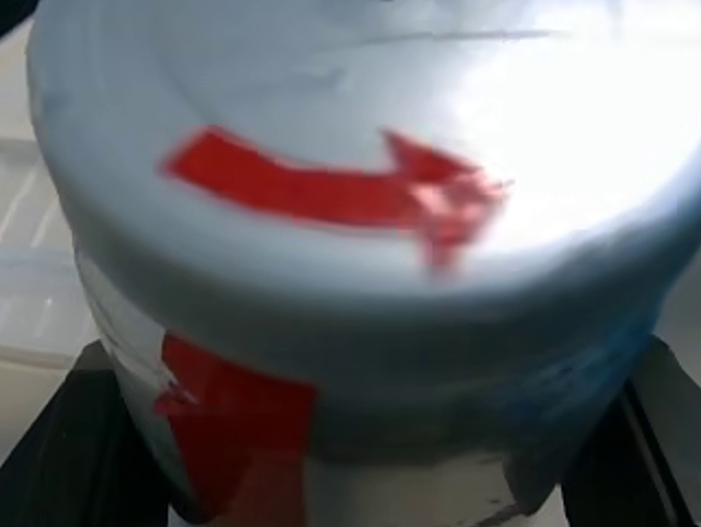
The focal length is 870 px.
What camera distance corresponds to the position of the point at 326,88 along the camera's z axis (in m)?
0.065

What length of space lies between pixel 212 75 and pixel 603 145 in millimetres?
29

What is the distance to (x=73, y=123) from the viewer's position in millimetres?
63

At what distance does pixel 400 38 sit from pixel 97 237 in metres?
0.028

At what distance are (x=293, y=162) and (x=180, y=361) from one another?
0.018 meters

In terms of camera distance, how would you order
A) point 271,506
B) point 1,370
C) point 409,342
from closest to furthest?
point 409,342 → point 271,506 → point 1,370

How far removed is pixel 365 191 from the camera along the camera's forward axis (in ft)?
0.192

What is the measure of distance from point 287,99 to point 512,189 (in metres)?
0.018

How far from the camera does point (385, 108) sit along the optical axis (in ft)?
0.209

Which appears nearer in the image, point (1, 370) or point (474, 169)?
point (474, 169)

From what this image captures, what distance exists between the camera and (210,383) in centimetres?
6.5

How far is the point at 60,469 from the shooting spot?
0.084 metres

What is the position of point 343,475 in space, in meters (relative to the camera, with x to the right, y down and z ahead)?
(-0.001, 0.018, 0.071)

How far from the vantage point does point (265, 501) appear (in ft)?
0.255

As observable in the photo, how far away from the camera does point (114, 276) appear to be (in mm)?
63

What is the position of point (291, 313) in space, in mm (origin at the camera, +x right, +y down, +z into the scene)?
(-4, 3, 56)

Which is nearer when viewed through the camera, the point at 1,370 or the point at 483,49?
the point at 483,49

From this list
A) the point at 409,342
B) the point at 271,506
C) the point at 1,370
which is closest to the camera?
the point at 409,342

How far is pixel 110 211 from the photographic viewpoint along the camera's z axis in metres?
0.060

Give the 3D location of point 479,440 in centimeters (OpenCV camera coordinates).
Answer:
(1.0, 1.4, 7.0)

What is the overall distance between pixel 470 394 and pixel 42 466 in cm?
4.7
